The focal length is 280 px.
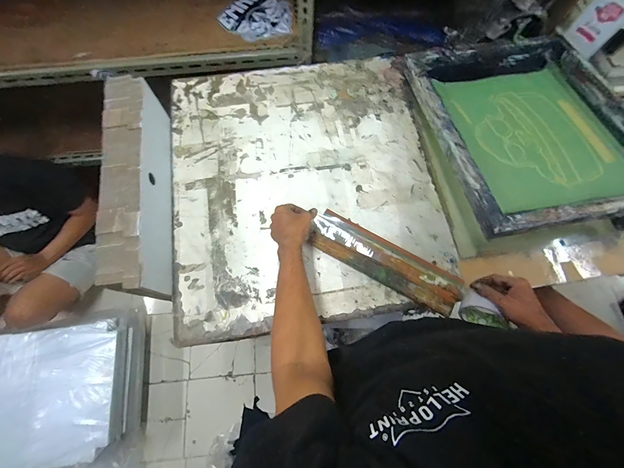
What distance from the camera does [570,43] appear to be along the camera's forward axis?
2.535 ft

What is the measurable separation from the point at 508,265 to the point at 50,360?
1533 millimetres

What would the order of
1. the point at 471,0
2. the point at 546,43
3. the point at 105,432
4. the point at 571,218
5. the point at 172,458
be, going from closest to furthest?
the point at 571,218, the point at 546,43, the point at 471,0, the point at 105,432, the point at 172,458

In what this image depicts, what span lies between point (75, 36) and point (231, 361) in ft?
4.24

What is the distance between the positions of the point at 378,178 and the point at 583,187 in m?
0.43

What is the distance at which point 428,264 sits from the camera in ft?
2.05

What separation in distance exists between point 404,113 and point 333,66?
0.817ft

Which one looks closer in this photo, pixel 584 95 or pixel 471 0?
pixel 584 95

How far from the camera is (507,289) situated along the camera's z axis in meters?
0.52

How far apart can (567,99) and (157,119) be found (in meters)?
1.02

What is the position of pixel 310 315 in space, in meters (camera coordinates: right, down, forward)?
(-0.002, 0.120, 0.411)

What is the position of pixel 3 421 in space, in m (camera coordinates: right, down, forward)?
(-1.034, 0.627, 0.936)

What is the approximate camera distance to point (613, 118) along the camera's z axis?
668 mm

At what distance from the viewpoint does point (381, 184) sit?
698 millimetres

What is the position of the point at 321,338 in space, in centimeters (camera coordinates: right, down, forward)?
(1.3, 14.7, 39.2)

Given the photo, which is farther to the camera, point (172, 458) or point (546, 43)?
point (172, 458)

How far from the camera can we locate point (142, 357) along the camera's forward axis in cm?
124.6

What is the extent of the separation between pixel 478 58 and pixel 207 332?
1.01m

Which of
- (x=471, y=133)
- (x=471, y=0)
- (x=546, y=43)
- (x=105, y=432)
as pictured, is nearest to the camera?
(x=471, y=133)

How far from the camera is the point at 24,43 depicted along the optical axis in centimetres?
78.7

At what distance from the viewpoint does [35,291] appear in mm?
1046

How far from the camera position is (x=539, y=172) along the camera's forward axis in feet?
2.06

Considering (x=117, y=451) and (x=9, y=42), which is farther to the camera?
(x=117, y=451)
